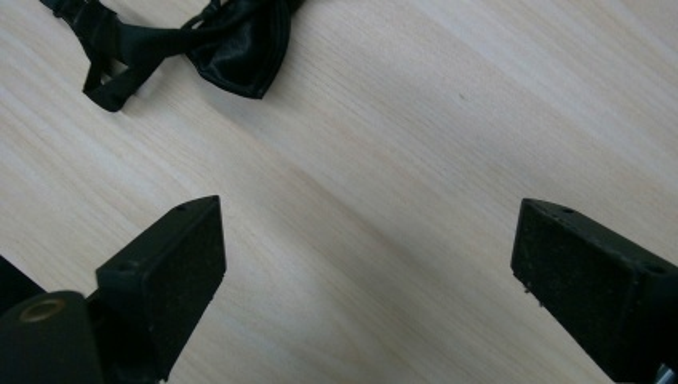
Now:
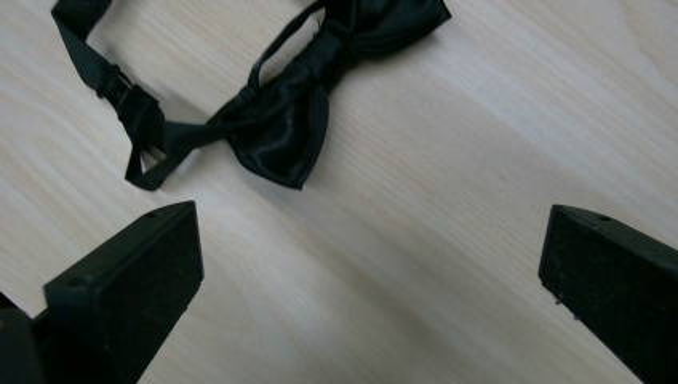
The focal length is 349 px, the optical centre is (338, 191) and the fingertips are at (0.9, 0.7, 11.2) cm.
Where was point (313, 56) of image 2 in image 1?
out of view
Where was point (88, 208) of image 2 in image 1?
[48, 133]
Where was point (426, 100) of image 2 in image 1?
[387, 19]
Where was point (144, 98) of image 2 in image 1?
[102, 9]
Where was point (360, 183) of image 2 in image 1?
[324, 102]
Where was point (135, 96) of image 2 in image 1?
[92, 9]
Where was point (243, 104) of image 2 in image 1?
[204, 18]
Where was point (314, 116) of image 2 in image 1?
[274, 28]
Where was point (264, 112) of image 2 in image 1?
[224, 21]
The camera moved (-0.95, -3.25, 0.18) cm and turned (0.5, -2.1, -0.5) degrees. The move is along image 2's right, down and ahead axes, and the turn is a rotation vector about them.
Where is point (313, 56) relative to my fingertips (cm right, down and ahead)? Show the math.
Match in image 1: out of view, so can't triangulate
Depth by eye ≈ 13.4 cm
Right of the camera = (x − centre x) × depth / focal length = (313 − 338) × 13.4 / 349 = -1.0 cm
Down from the camera = (y − centre y) × depth / focal length = (56 − 191) × 13.4 / 349 = -5.2 cm
From the fingertips = (right, down, depth) − fingertips = (-1.0, -5.2, 13.4) − (0.9, 0.7, 11.2) = (-1.9, -5.9, 2.2) cm
Would the fingertips close on that exact spot? no
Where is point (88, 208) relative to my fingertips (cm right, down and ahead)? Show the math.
Match in image 1: (48, 133)
Lens distortion: small
With the camera's turn undone = (48, 133) rotated by (-0.5, 2.1, 0.5) degrees = (70, 135)
Disparity in y = 135 − 208 = -73 px
Pixels from centre = 135 − 191 = -56 px
Depth = (focal length × move down − pixels from centre × move ahead) / disparity = (349 × (-3.25) − (-56) × 0.18) / (-73) = (-1134.25 − (-10.08)) / (-73) = -1124.17 / (-73) = 15.4 cm
Right of the camera ≈ -11.2 cm
Down from the camera ≈ 0.8 cm
From the fingertips = (right, down, depth) − fingertips = (-11.2, 0.8, 15.4) − (0.9, 0.7, 11.2) = (-12.1, 0.1, 4.2) cm
Would the fingertips close on that exact spot? no
